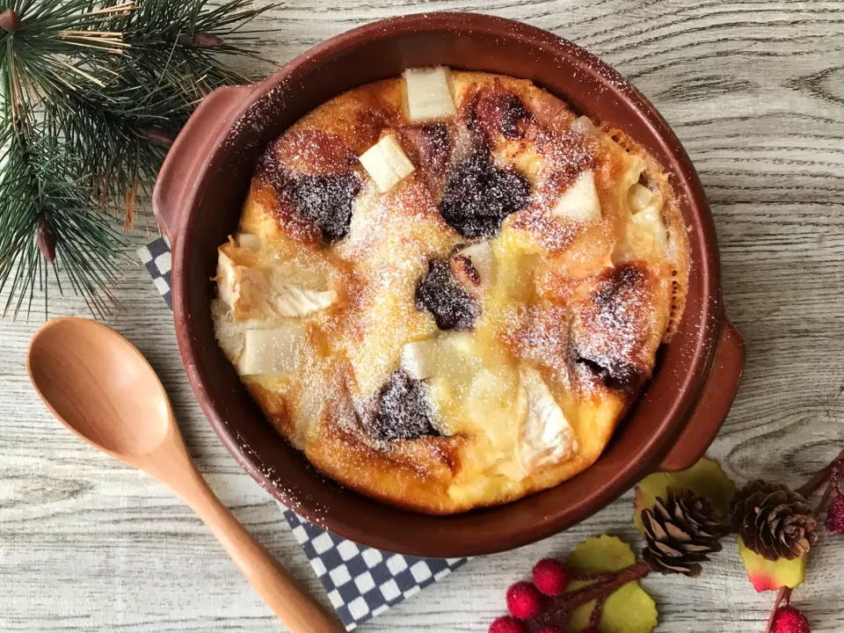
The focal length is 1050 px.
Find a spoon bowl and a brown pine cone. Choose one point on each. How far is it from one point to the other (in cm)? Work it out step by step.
Spoon bowl: at (99, 387), depth ~ 39.8 cm
Brown pine cone: at (773, 520), depth ~ 38.0 cm
Offset in the image plane ~ 25.4 cm
Depth offset = 39.8 - 38.0 = 1.8 cm
Distance = sqrt(offset in the image plane**2 + depth offset**2) = sqrt(25.4**2 + 1.8**2) = 25.5 cm
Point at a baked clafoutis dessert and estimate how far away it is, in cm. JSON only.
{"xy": [450, 286], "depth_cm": 34.1}
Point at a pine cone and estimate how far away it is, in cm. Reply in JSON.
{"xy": [680, 533], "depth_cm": 37.6}
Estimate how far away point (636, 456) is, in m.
0.330
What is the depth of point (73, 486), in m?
0.407
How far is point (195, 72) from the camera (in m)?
0.374
